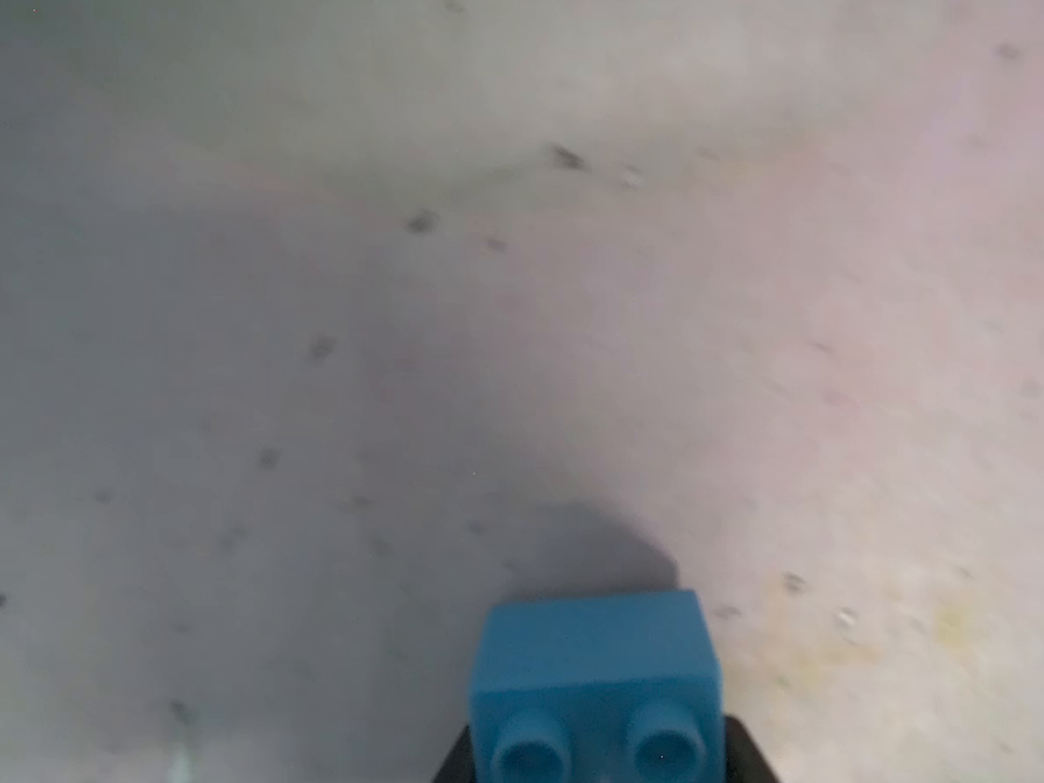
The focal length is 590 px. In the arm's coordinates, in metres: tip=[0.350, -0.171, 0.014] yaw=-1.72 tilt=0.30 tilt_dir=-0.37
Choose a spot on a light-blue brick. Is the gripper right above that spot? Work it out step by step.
Light-blue brick: pixel (599, 693)
Going straight down, the gripper lands at: (603, 726)
Error right in the image ≈ -0.002 m
Error up in the image ≈ 0.019 m
Image right, in the arm's axes = (cos(yaw), sin(yaw)) = (cos(-1.72), sin(-1.72)) = (-0.149, -0.989)
Image up, in the arm's axes = (-sin(yaw), cos(yaw)) = (0.989, -0.149)
Move = error right · image right + error up · image up = -0.002 · (-0.149, -0.989) + 0.019 · (0.989, -0.149) = (0.019, -0.001) m
New position = tip + move = (0.350, -0.171) + (0.019, -0.001) = (0.369, -0.172) m
Length of the move = √(0.019² + (-0.001)²) = 0.019 m
Lined up (within 0.02 m)? 0.019 < 0.02, so yes
